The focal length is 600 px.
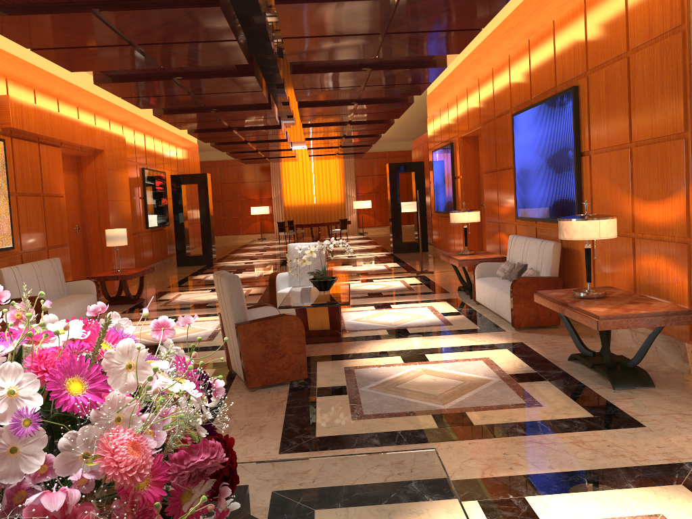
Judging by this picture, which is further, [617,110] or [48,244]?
[48,244]

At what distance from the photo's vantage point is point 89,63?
6982 millimetres

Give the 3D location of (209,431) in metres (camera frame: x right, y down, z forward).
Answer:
(-0.25, 0.36, 1.11)

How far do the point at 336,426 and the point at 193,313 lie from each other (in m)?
5.20

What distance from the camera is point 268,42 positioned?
9.73 metres

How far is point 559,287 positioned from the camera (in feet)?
21.2

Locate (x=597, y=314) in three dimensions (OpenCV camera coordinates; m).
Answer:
(1.79, 0.56, 4.28)

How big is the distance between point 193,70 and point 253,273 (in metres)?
6.43

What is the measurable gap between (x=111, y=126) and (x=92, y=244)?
8.38 ft

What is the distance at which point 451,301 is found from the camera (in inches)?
337

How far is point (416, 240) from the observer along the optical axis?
16774 millimetres

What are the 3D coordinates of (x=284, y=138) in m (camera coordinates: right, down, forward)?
(-1.65, -2.59, 16.02)

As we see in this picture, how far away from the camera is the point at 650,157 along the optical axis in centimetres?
500

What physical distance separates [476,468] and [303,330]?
208cm

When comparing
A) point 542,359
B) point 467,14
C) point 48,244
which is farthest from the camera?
point 48,244

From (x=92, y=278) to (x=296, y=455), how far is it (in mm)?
7159

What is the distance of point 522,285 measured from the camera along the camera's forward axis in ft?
21.2

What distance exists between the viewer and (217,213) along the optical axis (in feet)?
91.0

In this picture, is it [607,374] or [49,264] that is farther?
[49,264]

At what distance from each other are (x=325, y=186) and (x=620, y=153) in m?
22.7

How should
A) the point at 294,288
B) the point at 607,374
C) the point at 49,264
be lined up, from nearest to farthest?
1. the point at 607,374
2. the point at 294,288
3. the point at 49,264

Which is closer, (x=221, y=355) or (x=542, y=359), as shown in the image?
(x=542, y=359)

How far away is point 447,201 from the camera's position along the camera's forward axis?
41.7ft
